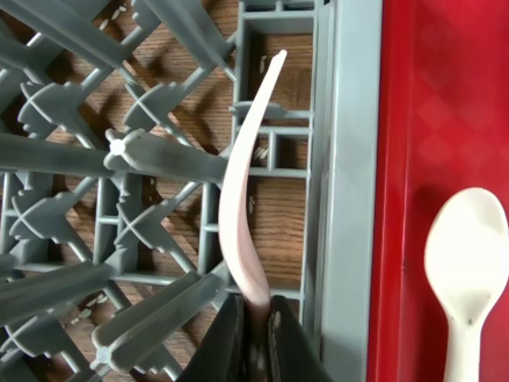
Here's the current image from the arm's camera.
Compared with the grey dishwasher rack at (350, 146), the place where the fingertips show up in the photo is lower.
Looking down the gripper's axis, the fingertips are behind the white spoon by 0.06 m.
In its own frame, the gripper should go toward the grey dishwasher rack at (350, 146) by 0.02 m to the right and 0.04 m up.
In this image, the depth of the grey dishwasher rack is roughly 0.08 m.
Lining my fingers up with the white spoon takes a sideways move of 0.09 m to the right.
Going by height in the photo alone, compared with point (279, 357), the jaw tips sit higher.
